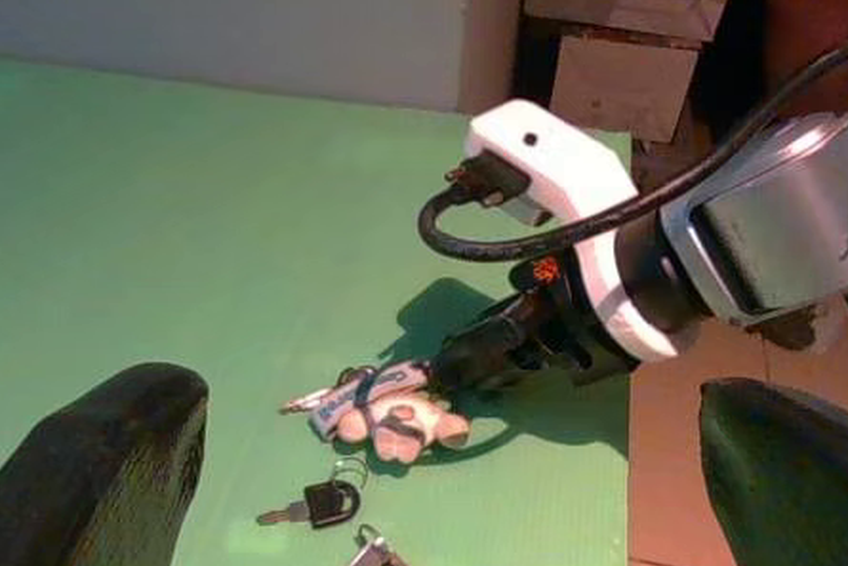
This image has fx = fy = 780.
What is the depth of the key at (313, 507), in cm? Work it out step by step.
Real span ≈ 4.0 cm
Opposite edges: (261, 523), (359, 494)
Span in the image = √((359 - 261)² + (523 - 494)²) = 102 px
Depth = focal length · real span / span in the image = 780 · 4.0 / 102 = 30.6 cm
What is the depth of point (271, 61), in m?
0.56
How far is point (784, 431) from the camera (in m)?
0.08
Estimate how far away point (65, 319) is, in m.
0.38
